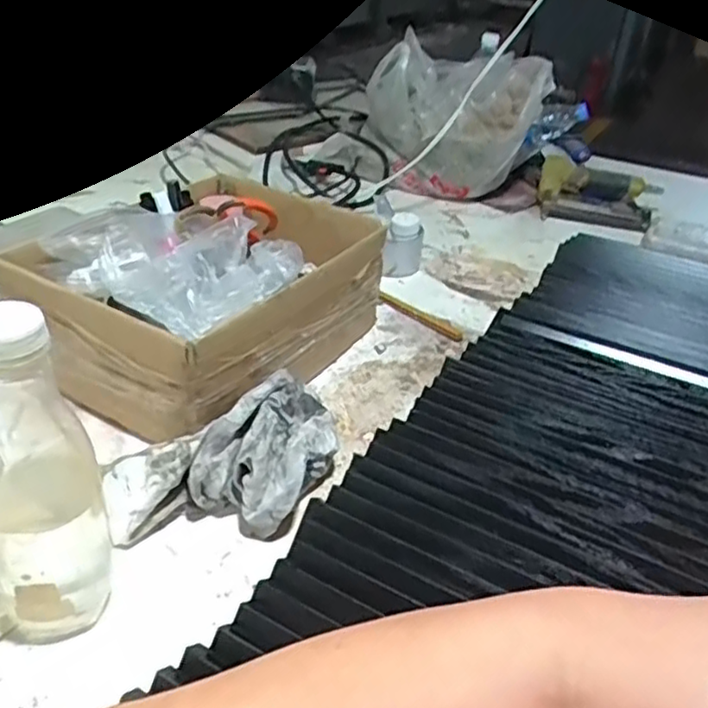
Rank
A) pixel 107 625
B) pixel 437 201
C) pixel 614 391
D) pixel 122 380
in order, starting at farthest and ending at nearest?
1. pixel 437 201
2. pixel 614 391
3. pixel 122 380
4. pixel 107 625

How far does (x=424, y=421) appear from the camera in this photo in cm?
60.9

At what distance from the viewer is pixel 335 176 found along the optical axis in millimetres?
1264

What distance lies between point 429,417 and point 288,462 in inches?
5.65

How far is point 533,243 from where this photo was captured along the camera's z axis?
1128 mm

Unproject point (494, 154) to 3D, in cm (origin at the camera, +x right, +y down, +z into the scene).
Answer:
(24.4, -34.5, 120.0)

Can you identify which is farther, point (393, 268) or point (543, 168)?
point (543, 168)

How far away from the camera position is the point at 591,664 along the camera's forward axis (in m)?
0.21

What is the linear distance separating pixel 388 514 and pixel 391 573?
0.174ft

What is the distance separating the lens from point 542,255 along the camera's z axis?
1.08m

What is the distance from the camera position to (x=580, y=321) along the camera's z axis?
0.83 m

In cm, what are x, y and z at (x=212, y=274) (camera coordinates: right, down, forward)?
(-12.3, -6.9, 60.3)

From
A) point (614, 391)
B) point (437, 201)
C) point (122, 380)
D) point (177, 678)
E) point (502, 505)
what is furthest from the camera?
point (437, 201)

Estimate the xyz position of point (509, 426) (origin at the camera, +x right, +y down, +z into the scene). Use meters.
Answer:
(0.137, 0.064, 0.610)

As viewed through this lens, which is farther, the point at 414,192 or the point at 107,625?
the point at 414,192

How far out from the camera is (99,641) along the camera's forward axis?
0.47 metres

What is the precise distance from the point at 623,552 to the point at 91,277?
496mm

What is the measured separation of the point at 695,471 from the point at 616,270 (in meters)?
0.43

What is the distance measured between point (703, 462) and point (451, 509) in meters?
0.23

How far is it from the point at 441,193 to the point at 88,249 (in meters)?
0.76

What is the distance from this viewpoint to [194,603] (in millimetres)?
493

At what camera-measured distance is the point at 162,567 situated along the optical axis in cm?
51.6

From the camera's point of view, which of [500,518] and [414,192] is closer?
[500,518]
